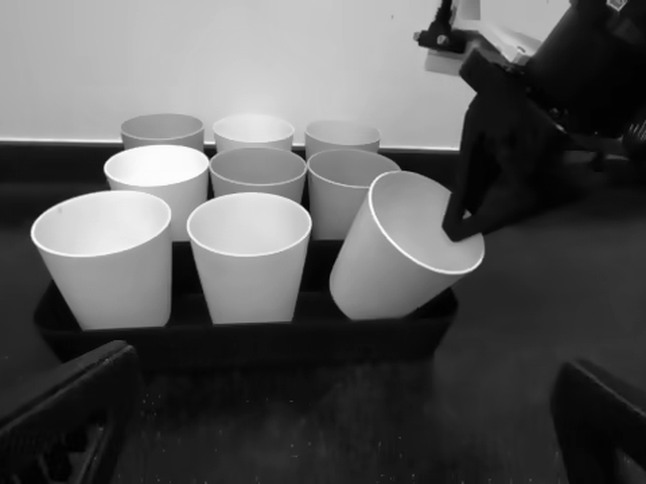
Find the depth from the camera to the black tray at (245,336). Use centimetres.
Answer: About 26.4 cm.
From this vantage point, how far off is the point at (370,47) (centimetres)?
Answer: About 44.8 cm.
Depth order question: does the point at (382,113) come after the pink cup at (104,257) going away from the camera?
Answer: Yep.
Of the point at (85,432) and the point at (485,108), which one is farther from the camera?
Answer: The point at (485,108).
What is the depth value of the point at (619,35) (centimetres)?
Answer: About 16.7 cm.
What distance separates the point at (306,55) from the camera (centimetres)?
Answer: About 44.5 cm.
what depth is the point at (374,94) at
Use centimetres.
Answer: About 47.5 cm.
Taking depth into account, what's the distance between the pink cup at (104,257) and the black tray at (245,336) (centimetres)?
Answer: About 9.1 cm.
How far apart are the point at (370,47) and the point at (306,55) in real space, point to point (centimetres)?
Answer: About 6.7 cm.
